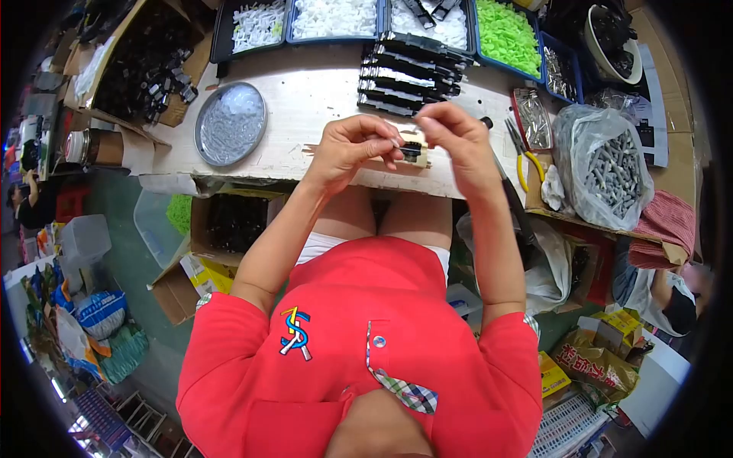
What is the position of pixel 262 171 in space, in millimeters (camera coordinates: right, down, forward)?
(-152, -79, 345)

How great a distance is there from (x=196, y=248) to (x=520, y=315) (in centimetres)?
86.8

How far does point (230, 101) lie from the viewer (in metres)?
0.31

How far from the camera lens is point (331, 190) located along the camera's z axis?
272mm

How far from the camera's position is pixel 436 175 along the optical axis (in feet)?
1.12

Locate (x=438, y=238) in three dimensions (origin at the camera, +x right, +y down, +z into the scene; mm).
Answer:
(165, 35, 467)

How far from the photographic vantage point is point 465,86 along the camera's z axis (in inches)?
12.59

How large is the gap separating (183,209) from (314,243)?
36.89 inches

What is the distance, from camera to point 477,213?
0.828 feet

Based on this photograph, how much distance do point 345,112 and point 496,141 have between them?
0.25 metres

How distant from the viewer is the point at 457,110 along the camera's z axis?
7.91 inches

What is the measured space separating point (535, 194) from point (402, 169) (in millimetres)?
255

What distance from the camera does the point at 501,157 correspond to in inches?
13.17

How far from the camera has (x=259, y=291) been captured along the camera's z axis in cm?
29.1

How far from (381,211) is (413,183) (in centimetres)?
21.3

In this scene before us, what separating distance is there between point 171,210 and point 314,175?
1.19m

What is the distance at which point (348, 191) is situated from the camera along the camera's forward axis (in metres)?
0.48

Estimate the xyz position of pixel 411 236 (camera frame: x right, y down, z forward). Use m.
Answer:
(0.108, 0.030, 0.475)
